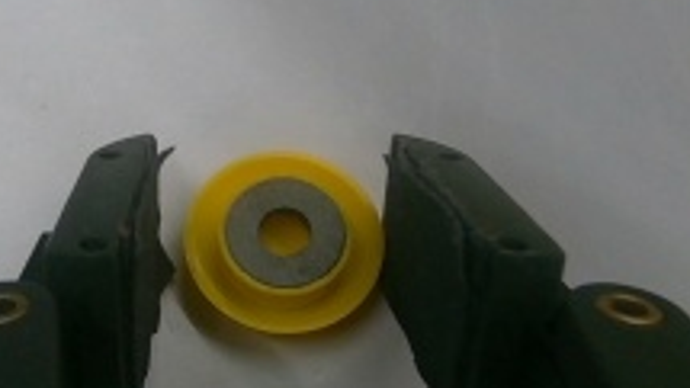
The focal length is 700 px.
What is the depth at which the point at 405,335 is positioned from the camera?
10.2 centimetres

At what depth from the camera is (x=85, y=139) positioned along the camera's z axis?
0.368 ft

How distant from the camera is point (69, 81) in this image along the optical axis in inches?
4.60

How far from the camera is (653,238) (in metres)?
0.12

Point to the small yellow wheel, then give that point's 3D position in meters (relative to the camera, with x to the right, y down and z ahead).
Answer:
[284, 238], at (-0.009, 0.007, 0.105)

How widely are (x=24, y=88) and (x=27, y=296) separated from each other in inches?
2.53

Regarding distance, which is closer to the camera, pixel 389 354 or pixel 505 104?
pixel 389 354

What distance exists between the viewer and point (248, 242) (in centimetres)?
10.1

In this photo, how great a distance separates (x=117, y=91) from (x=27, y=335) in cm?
6.8

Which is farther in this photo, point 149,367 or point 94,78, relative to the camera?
point 94,78

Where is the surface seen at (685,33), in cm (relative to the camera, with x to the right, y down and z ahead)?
(6.3, -3.0, 14.4)

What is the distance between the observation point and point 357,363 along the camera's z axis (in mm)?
102

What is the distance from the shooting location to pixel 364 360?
0.10 meters

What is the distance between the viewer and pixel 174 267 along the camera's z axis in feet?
0.34

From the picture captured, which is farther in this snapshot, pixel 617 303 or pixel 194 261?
pixel 194 261

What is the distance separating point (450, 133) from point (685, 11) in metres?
0.06

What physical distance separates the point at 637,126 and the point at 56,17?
0.11 meters

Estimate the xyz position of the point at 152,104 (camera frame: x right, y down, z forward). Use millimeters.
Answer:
(-34, -16, 118)
